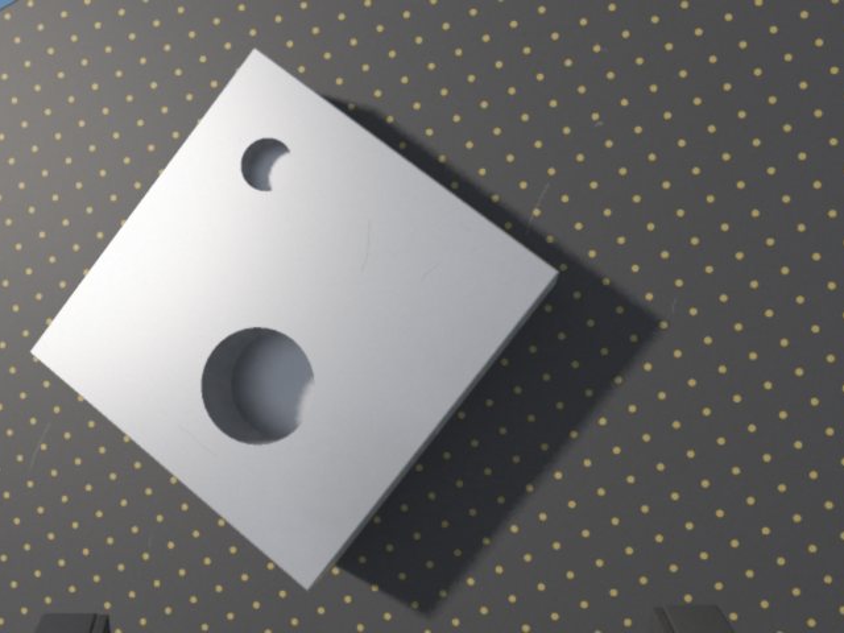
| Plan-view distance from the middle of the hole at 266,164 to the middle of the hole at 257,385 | 7.1 centimeters |
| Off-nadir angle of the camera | 7 deg |
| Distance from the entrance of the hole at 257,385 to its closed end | 3.4 centimeters |
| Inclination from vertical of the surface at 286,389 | 90 deg |
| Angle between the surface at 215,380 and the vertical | 0 deg |
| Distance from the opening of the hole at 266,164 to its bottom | 1.0 centimeters |
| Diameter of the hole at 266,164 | 1.8 centimeters |
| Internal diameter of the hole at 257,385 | 3.8 centimeters |
